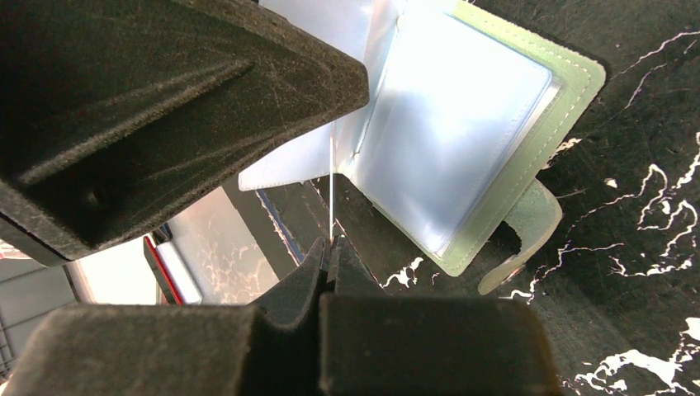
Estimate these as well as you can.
For this image, determine the depth of the spot at pixel column 500, row 25. (Unit: metres)
Answer:
Roughly 0.124 m.
For this image, determine the depth of the spot at pixel column 366, row 334. (Unit: metres)
Answer:
Roughly 0.031 m.
For this image, determine the depth of the spot at pixel column 513, row 37. (Unit: metres)
Answer:
Roughly 0.122 m.
For this image, determine the depth of the spot at pixel column 71, row 111. (Unit: metres)
Answer:
Roughly 0.071 m.
For this image, determine the depth of the spot at pixel column 29, row 58. (Unit: metres)
Answer:
Roughly 0.063 m.
For this image, determine the depth of the spot at pixel column 432, row 82. (Unit: metres)
Answer:
Roughly 0.143 m.
Depth reading at the spot at pixel column 659, row 230 (metres)?
Answer:
About 0.110 m from the camera.
